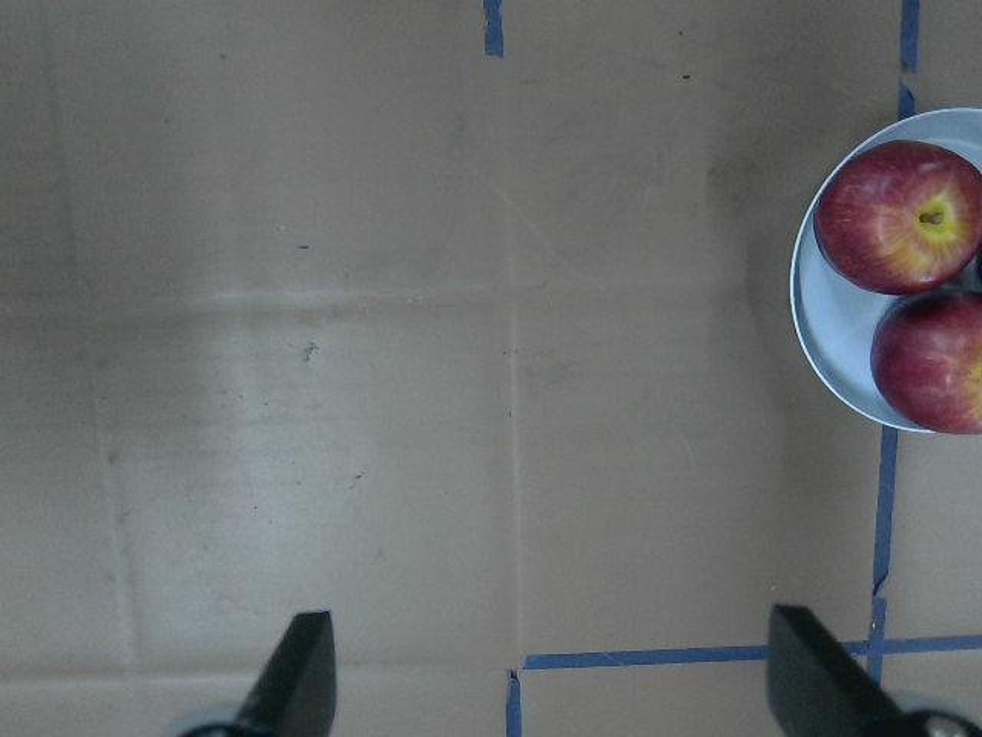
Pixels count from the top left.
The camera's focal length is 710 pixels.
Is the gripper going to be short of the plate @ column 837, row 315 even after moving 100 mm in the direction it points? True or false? True
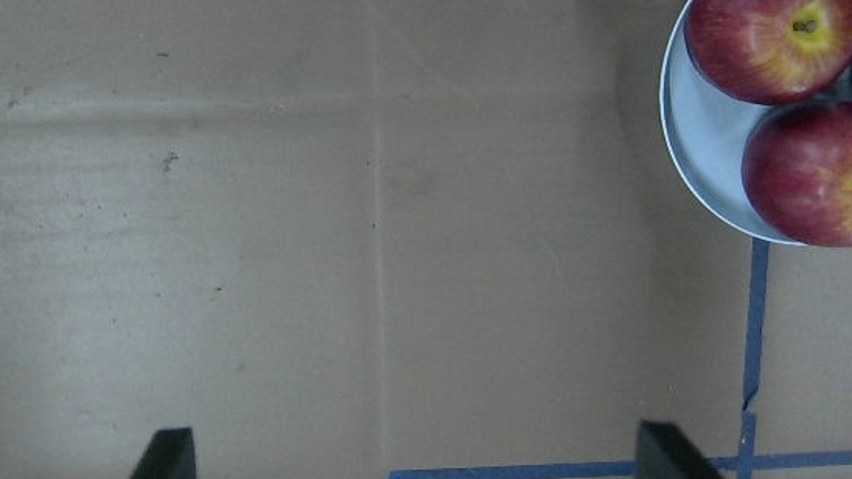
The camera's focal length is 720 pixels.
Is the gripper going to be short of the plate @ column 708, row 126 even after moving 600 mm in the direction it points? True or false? False
